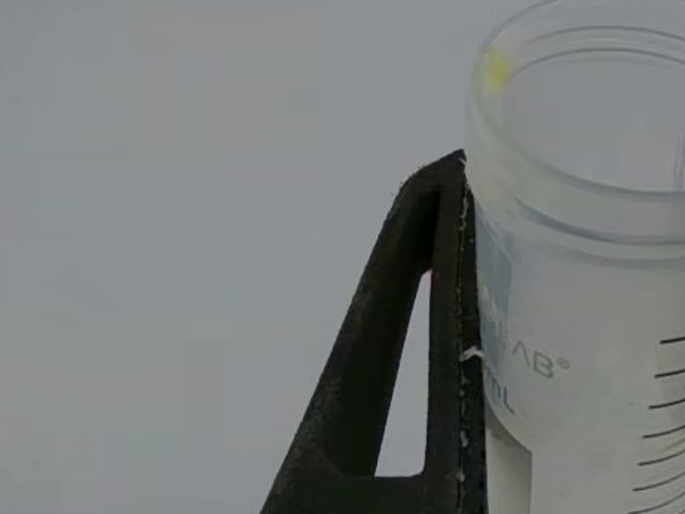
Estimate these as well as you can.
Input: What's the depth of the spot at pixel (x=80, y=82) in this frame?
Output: around 39.2cm
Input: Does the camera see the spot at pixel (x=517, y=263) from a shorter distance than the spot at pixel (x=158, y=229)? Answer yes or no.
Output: yes
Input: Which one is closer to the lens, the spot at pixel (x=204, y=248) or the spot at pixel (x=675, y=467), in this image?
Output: the spot at pixel (x=675, y=467)
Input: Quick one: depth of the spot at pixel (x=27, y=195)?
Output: around 38.3cm
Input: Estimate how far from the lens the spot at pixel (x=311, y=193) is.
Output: around 35.3cm
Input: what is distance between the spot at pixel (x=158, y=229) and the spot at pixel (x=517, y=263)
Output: around 24.6cm
